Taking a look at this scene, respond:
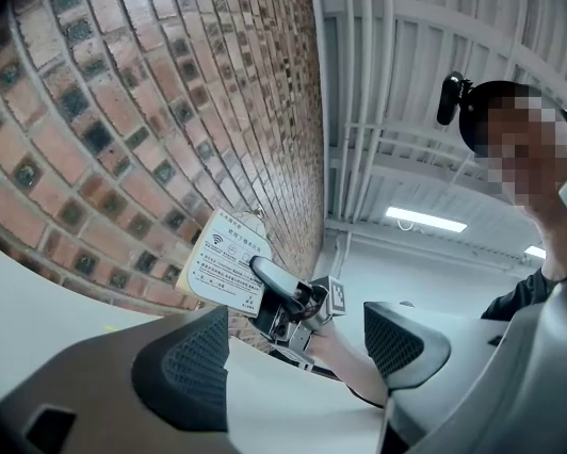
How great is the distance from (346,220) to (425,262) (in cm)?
194.5

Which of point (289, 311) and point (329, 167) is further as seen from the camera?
point (329, 167)

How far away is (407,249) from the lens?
8.468ft

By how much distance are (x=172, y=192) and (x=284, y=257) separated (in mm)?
936

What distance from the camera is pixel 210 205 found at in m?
0.452

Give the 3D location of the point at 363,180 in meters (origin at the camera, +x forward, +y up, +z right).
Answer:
(1.811, 0.581, 0.998)

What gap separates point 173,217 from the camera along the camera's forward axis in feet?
1.152

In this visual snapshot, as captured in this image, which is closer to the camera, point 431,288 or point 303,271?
point 303,271

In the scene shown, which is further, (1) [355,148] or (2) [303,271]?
(2) [303,271]

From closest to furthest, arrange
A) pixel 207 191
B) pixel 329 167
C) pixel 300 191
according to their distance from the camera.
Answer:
pixel 207 191, pixel 300 191, pixel 329 167

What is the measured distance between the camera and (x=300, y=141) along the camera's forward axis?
3.045 feet

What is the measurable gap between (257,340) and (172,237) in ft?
3.567

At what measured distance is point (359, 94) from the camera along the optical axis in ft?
3.448

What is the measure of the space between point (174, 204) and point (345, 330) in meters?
2.982

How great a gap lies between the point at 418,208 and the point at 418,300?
5.604ft

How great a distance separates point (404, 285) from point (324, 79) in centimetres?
335.7

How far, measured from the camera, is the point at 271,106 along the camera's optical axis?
22.31 inches

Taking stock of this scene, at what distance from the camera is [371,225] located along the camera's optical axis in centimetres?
281.6

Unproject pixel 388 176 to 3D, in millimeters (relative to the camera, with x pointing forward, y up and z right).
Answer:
(1745, 647, 1329)

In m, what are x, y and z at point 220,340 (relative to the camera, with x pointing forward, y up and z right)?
(0.076, -0.062, -0.035)

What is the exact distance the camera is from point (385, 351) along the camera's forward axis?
0.060m

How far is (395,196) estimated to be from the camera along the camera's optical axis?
7.397ft

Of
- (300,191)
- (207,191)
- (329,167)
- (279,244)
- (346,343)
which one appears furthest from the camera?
(329,167)
